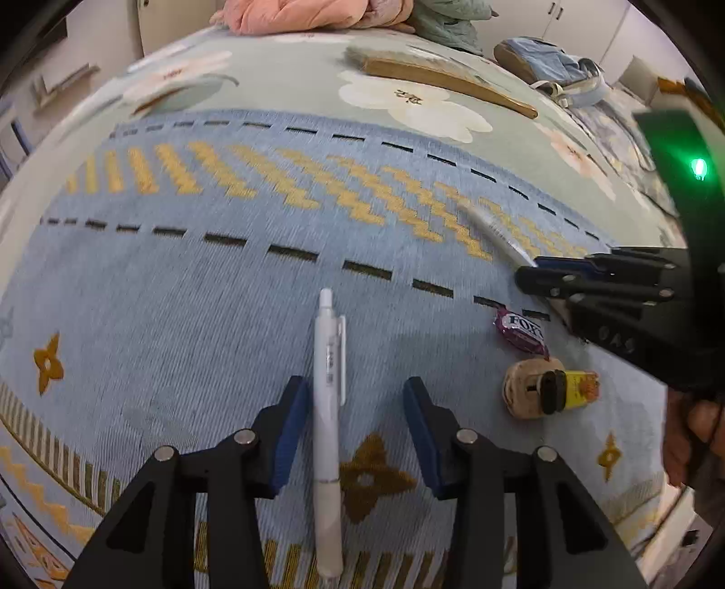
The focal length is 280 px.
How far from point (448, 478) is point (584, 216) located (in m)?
0.320

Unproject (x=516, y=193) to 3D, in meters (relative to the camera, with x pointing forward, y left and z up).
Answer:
(0.202, -0.140, 0.104)

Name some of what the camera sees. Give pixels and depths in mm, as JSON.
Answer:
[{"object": "blue rug", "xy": [181, 317], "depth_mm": 117}, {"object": "white pen", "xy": [329, 408], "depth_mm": 106}]

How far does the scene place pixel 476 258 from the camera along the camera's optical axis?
0.519 ft

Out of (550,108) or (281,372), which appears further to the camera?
(550,108)

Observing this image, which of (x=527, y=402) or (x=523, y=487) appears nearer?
(x=523, y=487)

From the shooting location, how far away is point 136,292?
0.117 metres

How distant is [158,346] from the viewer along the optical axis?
0.109 m

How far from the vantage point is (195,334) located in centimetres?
11.5

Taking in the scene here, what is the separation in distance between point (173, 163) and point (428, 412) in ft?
0.760

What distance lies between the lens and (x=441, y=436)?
0.261ft

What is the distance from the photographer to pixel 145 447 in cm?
8.9

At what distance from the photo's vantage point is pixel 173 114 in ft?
0.621

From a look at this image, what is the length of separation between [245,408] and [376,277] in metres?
0.088

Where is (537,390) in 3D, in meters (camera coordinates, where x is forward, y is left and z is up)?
(0.114, -0.089, -0.039)

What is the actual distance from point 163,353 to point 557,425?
0.705 ft

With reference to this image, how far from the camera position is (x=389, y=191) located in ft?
0.553

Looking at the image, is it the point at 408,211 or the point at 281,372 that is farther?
the point at 408,211
